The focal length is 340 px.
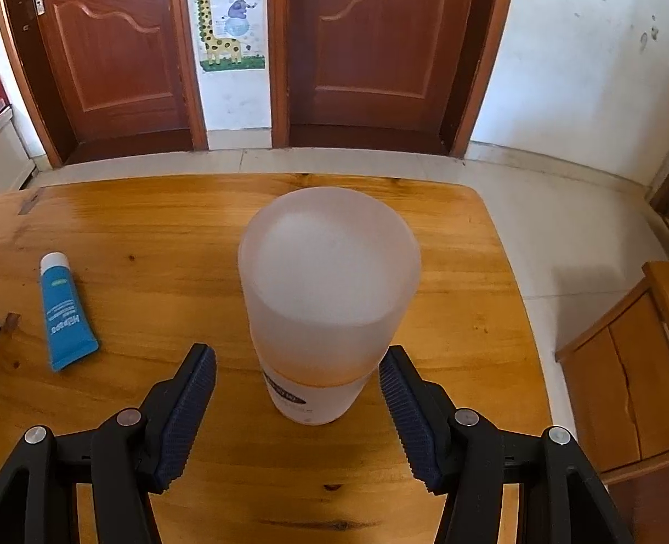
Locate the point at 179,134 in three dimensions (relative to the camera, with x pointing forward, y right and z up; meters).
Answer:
(1.422, -0.748, 0.678)

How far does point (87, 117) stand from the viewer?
1.26m

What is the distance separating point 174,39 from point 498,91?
1.43 meters

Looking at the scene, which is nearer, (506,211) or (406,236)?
(406,236)

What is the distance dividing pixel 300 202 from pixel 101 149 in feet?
6.00

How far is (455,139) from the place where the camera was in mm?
1425

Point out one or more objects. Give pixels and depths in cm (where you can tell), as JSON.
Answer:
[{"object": "orange band", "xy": [320, 377]}, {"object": "wooden table", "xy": [238, 495], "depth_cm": 13.1}, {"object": "low wooden cabinet", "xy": [633, 385]}]

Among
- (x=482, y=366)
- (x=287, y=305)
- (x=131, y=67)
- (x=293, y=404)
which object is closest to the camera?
(x=287, y=305)

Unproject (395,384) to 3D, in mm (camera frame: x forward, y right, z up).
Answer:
(100, 19, -35)

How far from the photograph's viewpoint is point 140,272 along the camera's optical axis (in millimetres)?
198

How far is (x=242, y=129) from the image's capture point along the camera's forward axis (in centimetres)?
130.4

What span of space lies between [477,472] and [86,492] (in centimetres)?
18.5

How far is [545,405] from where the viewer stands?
16.9cm

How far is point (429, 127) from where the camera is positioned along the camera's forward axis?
5.125 feet

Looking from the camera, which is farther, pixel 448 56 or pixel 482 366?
pixel 448 56

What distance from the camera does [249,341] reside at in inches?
7.08

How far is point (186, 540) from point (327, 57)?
5.054 feet

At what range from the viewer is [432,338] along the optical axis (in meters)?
0.19
